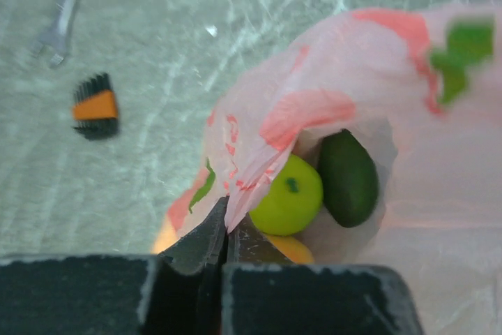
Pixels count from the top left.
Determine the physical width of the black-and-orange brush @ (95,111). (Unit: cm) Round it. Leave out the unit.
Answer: 5
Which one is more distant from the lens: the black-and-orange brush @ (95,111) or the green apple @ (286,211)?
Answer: black-and-orange brush
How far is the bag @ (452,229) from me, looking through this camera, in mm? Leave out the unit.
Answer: 271
